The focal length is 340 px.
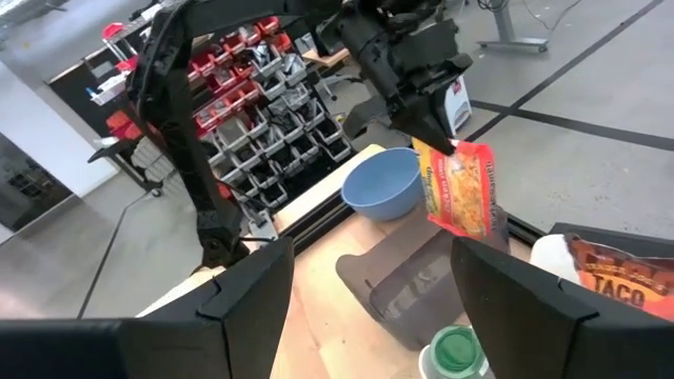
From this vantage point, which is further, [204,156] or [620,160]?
[620,160]

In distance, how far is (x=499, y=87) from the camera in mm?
2383

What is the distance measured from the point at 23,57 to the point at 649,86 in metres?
5.913

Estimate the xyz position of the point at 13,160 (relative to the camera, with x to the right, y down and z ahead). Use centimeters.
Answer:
(-416.6, -40.0, 431.1)

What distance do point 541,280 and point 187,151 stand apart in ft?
1.628

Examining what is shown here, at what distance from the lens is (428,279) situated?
1.498 ft

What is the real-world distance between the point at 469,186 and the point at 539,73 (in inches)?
93.27

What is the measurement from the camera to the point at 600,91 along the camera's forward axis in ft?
6.070

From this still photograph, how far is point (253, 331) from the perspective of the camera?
0.072 m

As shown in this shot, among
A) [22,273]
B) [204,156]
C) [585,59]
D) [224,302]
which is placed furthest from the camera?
[22,273]

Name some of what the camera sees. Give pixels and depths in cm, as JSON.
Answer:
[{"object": "bin", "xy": [415, 276], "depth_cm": 47.1}, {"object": "packet", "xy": [461, 190], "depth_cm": 39.4}]

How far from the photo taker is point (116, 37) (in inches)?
134.29

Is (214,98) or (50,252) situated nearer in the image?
(214,98)

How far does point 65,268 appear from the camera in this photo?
376.4cm

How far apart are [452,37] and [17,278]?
19.563 feet

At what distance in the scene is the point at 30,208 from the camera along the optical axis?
448.4cm

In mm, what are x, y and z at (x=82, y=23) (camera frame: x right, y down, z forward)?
(-3106, -2040, 4082)

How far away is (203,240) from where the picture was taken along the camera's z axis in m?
0.575
